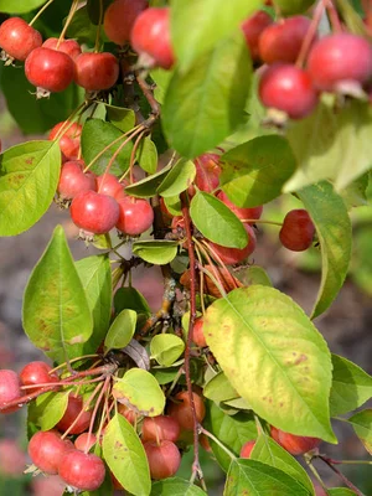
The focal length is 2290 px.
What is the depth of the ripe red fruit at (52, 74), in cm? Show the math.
Opposite edges: (24, 71), (75, 71)
Real size ≈ 2.1 cm
Size in pixels = 75 - 24 = 51 px
Depth = focal length * real size / size in pixels = 2290 * 2.1 / 51 = 94.3 cm
